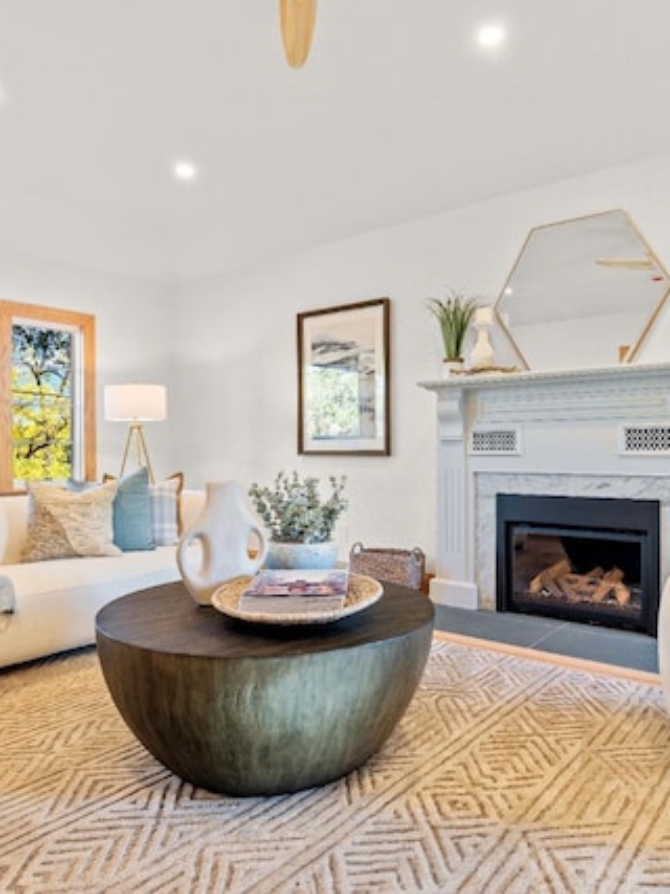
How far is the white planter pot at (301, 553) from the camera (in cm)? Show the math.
Edge pixels: (266, 555), (339, 555)
Actual span ≈ 23.1 cm
Apparent span = 339 − 266 = 73 px
Focal length ≈ 690 px
Distance from the camera = focal length × actual span ÷ apparent span = 690 × 23.1 ÷ 73 = 218.3 cm
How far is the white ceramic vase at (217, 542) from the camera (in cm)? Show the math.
Edge pixels: (208, 483), (208, 605)
Actual span ≈ 37.1 cm
Apparent span = 605 − 483 = 122 px
Distance from the camera = focal length × actual span ÷ apparent span = 690 × 37.1 ÷ 122 = 209.8 cm
